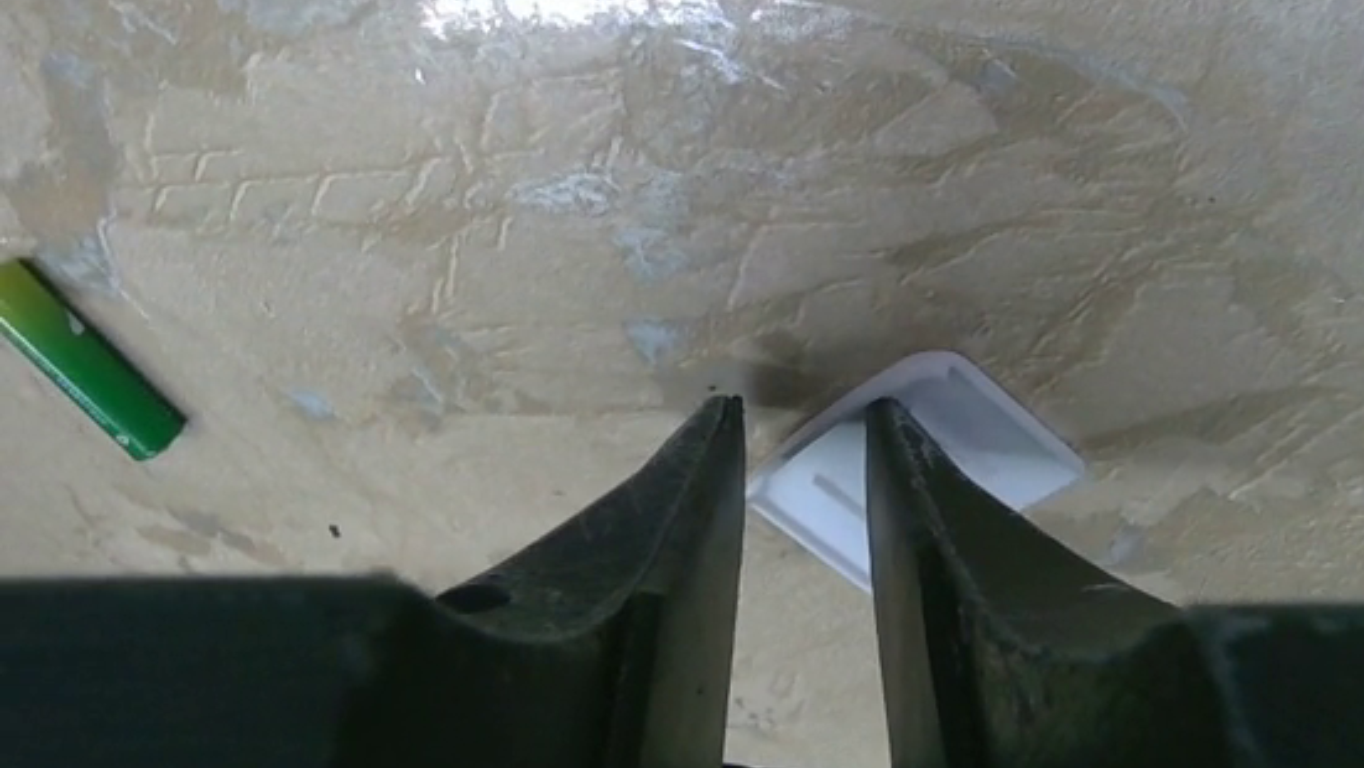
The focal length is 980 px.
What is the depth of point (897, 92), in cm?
12.1
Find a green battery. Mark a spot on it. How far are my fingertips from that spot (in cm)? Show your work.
Where the fingertips would meet: at (802, 419), depth ≈ 14.9 cm
Green battery: at (40, 323), depth ≈ 17.6 cm
Forward = object depth − fingertip depth = 17.6 − 14.9 = 2.7 cm
Right of the fingertips ≈ -14.0 cm
Down from the fingertips ≈ -1.4 cm
Total distance = √(forward² + right² + down²) = √(2.7² + (-14.0)² + (-1.4)²) = 14.3 cm
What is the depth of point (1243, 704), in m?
0.031
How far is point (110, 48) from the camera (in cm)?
14.4
